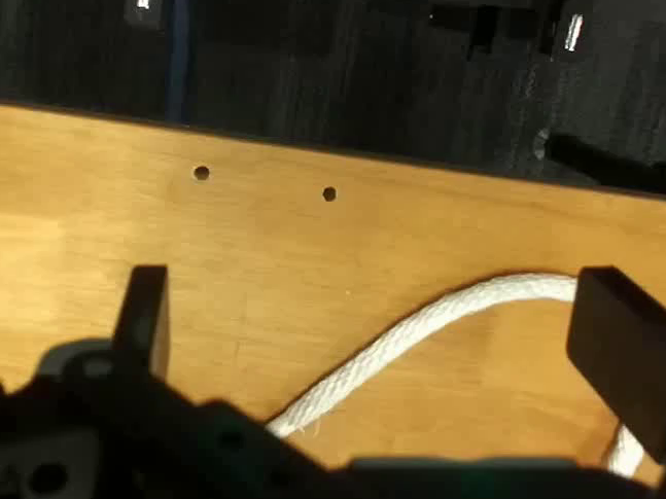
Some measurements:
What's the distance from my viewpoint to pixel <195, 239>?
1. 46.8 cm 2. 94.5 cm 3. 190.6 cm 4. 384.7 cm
1
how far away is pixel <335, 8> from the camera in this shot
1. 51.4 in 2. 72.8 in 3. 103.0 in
1
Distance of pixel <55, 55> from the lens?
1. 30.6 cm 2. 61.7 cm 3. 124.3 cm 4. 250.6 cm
3
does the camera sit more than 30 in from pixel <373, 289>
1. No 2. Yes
1
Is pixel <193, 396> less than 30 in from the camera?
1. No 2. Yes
2
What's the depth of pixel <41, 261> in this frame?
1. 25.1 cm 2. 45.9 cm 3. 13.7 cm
2
